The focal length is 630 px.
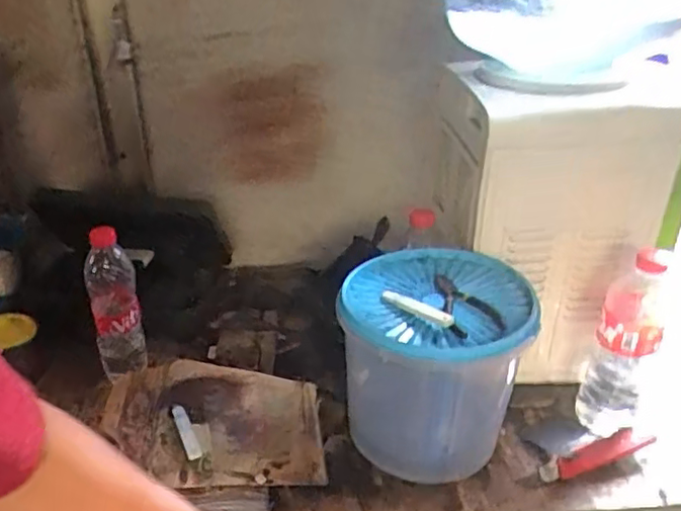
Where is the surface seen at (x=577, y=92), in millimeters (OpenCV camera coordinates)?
(249, -173, 737)

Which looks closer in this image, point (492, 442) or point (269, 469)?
point (269, 469)

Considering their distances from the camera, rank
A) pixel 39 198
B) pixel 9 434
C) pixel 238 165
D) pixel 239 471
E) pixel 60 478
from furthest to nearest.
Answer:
pixel 238 165 → pixel 39 198 → pixel 239 471 → pixel 60 478 → pixel 9 434

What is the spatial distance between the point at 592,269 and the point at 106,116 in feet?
2.436

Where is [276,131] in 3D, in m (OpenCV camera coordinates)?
(-0.108, -0.202, 1.045)

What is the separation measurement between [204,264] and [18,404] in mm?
680

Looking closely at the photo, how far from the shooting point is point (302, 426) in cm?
68.3

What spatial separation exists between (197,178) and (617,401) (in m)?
0.741

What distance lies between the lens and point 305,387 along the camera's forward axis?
2.369ft

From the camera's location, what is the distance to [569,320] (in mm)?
836

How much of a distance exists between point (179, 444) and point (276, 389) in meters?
0.129

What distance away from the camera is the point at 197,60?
97.0 centimetres

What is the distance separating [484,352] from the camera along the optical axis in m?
0.613

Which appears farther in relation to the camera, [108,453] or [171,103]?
[171,103]

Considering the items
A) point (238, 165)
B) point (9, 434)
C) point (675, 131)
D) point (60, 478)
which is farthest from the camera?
point (238, 165)

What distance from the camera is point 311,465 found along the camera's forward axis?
652mm

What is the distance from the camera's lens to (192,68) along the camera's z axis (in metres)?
0.984

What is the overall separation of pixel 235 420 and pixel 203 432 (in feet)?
0.122

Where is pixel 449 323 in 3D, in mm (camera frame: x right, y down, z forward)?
(103, 67, 634)

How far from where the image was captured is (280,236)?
1.226 metres

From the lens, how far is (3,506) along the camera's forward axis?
0.372 meters

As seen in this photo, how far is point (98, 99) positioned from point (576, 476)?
84.5 centimetres

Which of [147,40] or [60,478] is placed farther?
[147,40]
